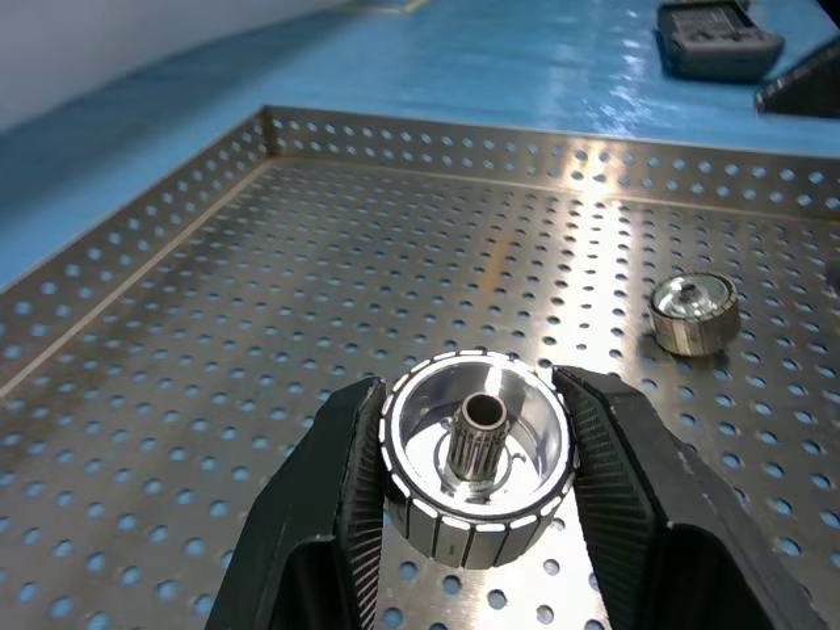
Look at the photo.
* **the metal roller @ (478, 462) z-depth (inches):** 3
